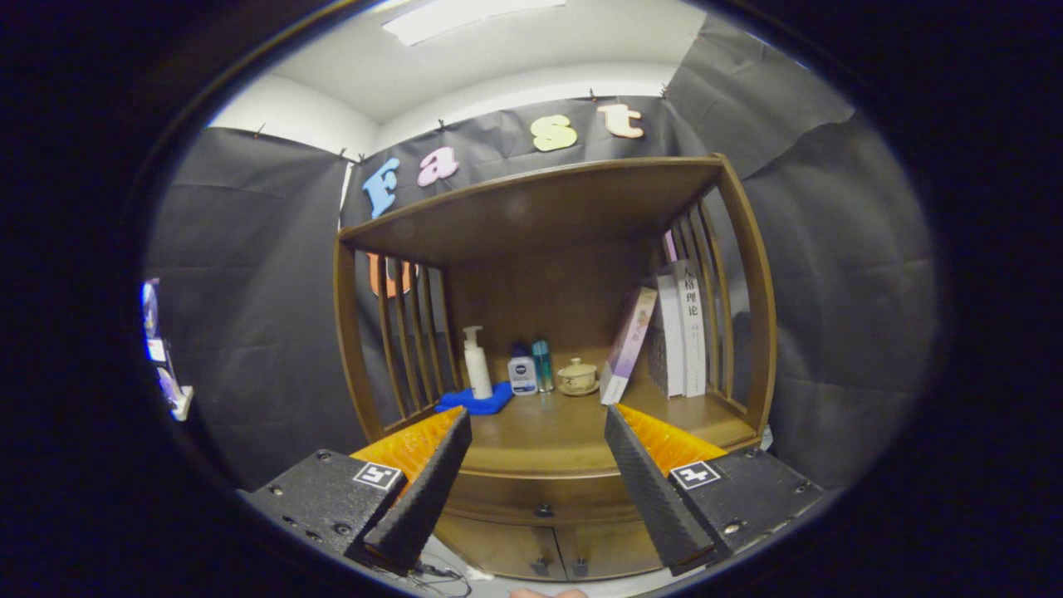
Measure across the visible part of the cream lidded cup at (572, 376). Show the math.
Physical size ≈ 8.2 cm
Edge pixels: (556, 378), (597, 375)
Size in pixels = √((597 - 556)² + (378 - 375)²) = 41 px
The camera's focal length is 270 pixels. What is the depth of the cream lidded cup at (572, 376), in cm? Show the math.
Depth = focal length · physical size / size in pixels = 270 · 8.2 / 41 = 54.0 cm
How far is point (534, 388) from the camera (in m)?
0.557
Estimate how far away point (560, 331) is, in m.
0.597
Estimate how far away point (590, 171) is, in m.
0.243
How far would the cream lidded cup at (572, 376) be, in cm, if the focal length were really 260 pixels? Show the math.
Depth = focal length · physical size / size in pixels = 260 · 8.2 / 41 = 52.0 cm
